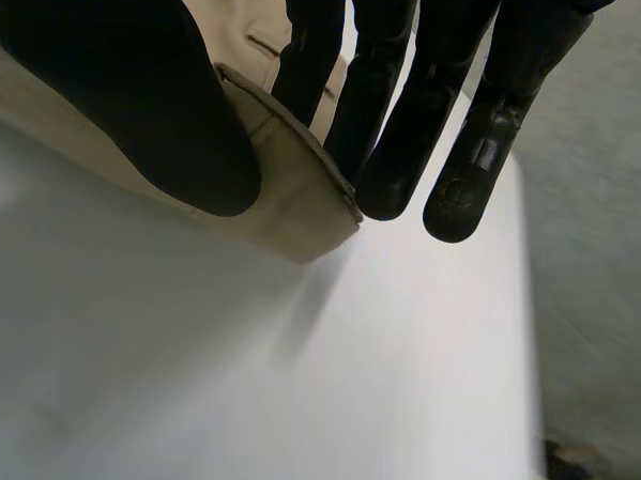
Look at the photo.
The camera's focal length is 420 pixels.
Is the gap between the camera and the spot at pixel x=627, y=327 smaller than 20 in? no
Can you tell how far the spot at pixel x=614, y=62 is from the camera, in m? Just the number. 0.557
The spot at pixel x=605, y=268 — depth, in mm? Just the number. 737
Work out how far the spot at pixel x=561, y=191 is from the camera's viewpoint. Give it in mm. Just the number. 682
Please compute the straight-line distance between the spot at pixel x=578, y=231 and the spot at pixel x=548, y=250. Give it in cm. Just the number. 6.2
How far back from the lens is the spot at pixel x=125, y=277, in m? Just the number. 0.166
